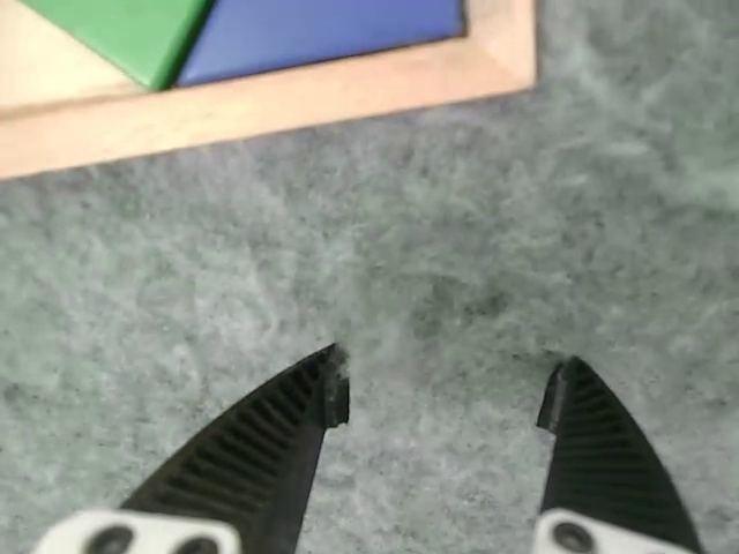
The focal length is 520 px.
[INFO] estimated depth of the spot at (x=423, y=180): 105 millimeters
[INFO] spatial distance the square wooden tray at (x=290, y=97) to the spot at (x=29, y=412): 109 millimeters
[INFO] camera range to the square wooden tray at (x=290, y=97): 91 millimeters
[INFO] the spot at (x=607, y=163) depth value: 103 millimeters
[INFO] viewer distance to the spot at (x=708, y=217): 107 millimeters
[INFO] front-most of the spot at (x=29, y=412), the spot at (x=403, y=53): the spot at (x=403, y=53)
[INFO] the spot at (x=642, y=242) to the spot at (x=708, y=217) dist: 13 millimeters
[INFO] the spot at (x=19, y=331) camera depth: 124 millimeters
